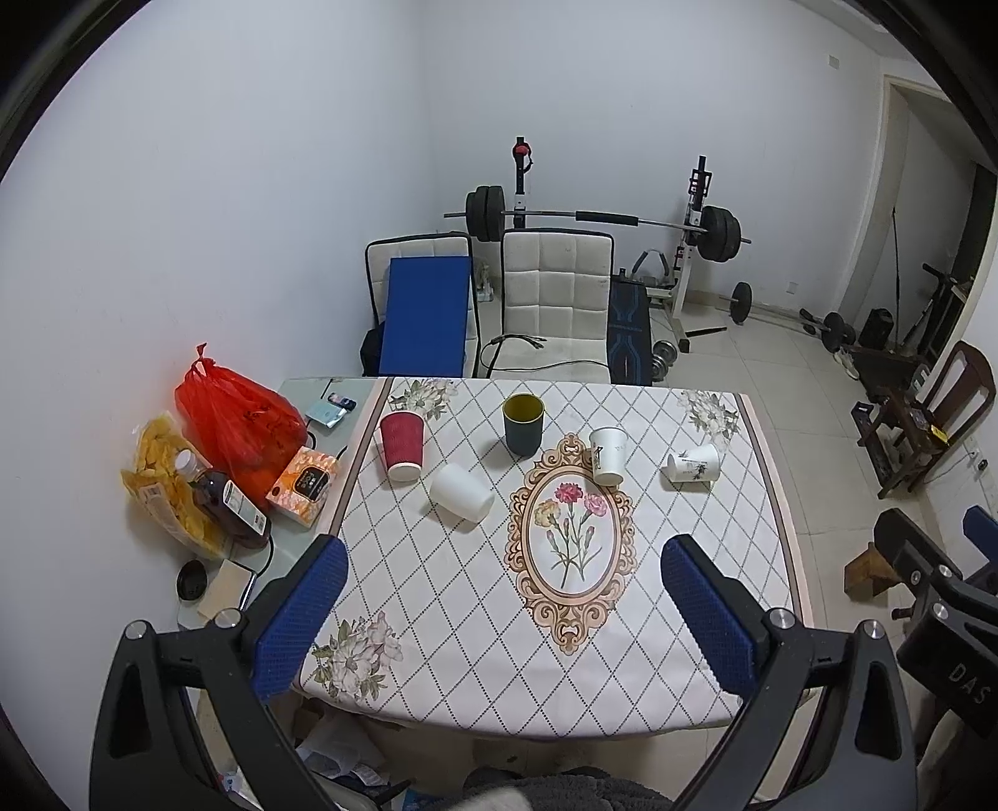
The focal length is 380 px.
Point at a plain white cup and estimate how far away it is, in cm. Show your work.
Pixel: (455, 488)
Endpoints: (434, 478), (490, 508)
Span in pixels = √((490 − 434)² + (508 − 478)²) = 64 px
Physical span ≈ 10.3 cm
Depth = focal length × physical span / span in pixels = 380 × 10.3 / 64 = 61.2 cm
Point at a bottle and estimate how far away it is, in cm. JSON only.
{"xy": [216, 494], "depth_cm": 49.1}
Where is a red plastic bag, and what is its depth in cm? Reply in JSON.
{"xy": [241, 423], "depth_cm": 60.1}
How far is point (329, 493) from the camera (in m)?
0.673
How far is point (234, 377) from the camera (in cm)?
59.9
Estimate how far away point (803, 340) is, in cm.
214.5
